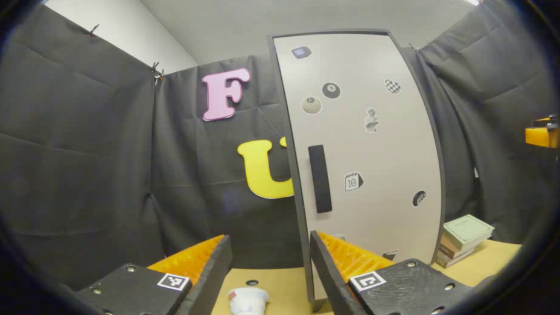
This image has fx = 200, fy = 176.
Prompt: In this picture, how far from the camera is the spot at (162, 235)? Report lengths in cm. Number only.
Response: 86.7

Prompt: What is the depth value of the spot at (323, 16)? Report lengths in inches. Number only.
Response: 78.5

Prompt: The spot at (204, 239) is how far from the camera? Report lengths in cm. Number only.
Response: 89.9

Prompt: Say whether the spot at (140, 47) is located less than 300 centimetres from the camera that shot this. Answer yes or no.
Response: Yes

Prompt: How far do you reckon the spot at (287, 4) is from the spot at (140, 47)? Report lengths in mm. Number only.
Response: 1973

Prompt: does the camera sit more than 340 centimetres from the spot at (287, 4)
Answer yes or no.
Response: No

